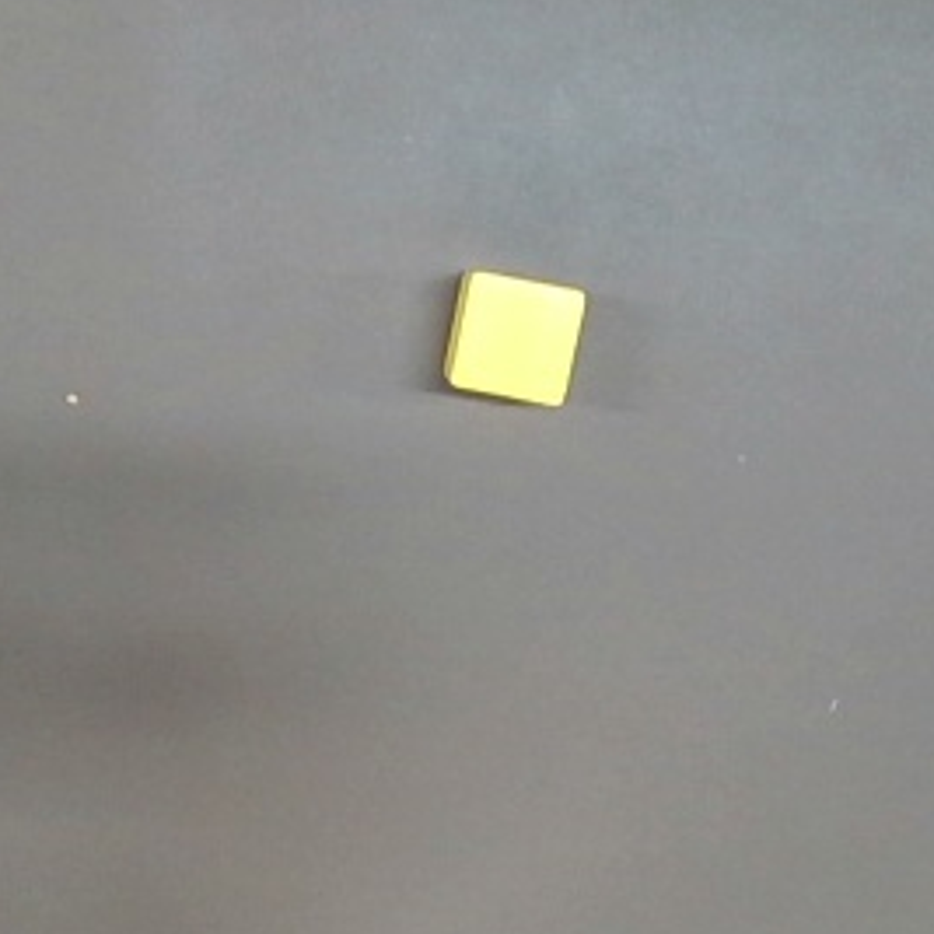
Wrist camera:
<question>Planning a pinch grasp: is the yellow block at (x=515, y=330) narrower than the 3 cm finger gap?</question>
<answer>No.</answer>
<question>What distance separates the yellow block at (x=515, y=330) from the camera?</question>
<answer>The yellow block at (x=515, y=330) is at a depth of 57.2 cm.</answer>
